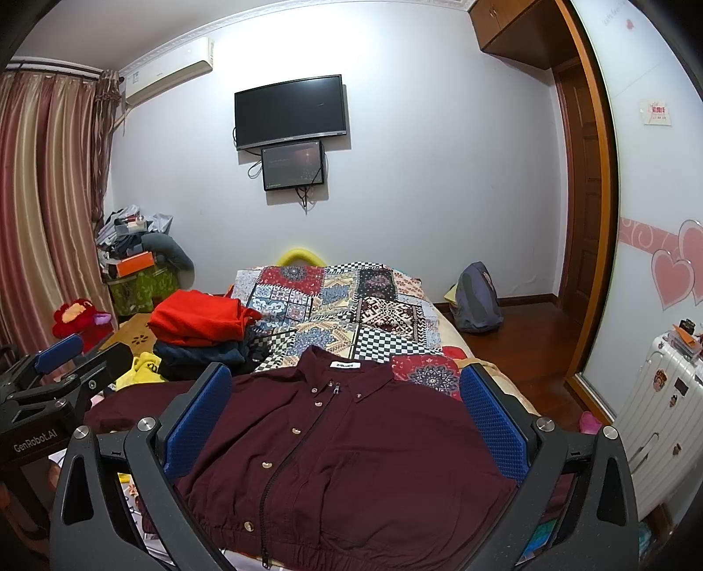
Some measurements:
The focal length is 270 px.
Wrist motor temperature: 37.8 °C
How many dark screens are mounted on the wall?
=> There are two dark screens on the wall.
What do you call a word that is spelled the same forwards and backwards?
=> It is called a palindrome.
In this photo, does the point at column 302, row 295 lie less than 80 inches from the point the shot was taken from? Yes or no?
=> Yes.
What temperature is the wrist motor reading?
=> The wrist motor is reading 37.8 °C.
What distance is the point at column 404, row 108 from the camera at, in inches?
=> The point at column 404, row 108 lies at roughly 56.7 inches from the camera.
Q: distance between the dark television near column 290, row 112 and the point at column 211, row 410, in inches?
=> The direct distance between the dark television near column 290, row 112 and the point at column 211, row 410 works out to 70.8 inches.
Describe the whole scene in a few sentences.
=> A maroon jacket is laid out across the near end of a bed with a patchwork cover, next to a pile of folded clothes topped with something red. Black gripper arms with blue pads reach in from the edges of the view. Behind the bed is a pale wall with dark screens on it, with striped curtains to the left and a wooden door and a white suitcase to the right.
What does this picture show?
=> It shows a bedroom where a maroon jacket is spread out on a bed in front of black robot grippers with blue pads.
